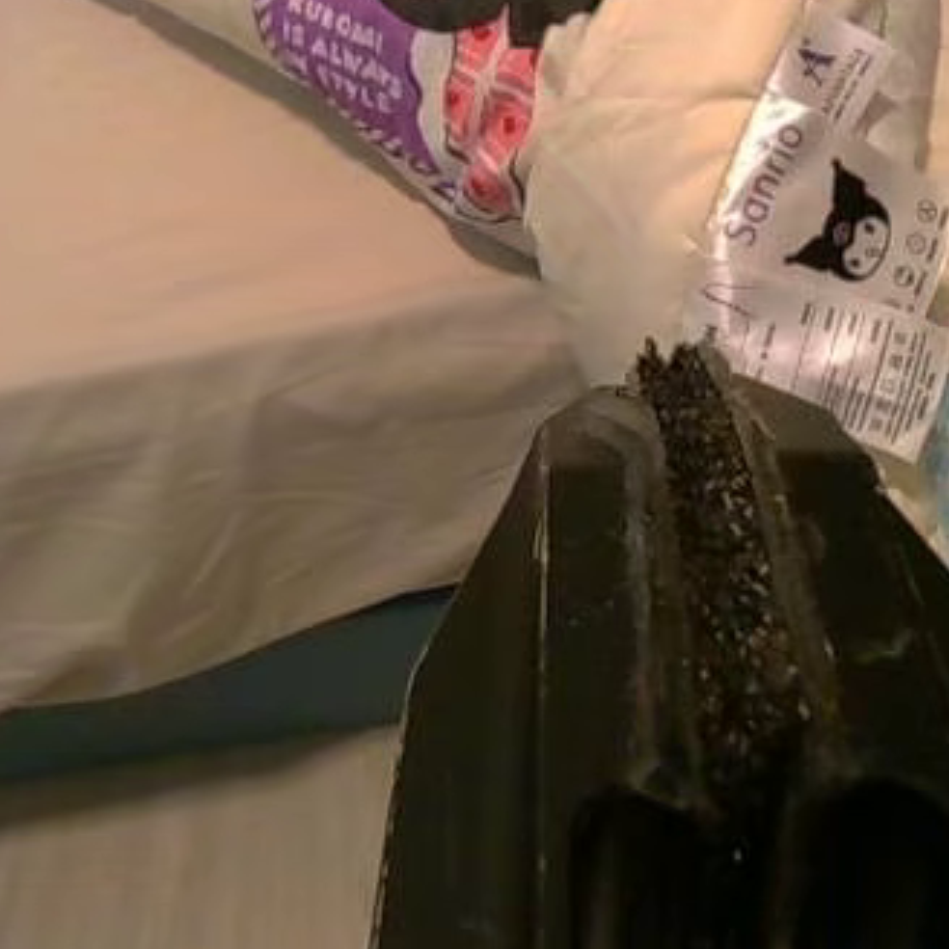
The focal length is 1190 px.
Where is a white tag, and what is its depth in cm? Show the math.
Location: (828, 348)
Endpoints: (689, 303), (938, 398)
Span in pixels = √((938 - 689)² + (398 - 303)²) = 267 px
True span ≈ 8.7 cm
Distance = focal length · true span / span in pixels = 1190 · 8.7 / 267 = 38.8 cm
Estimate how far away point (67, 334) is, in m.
0.562
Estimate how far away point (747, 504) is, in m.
0.075
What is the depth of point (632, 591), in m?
0.070
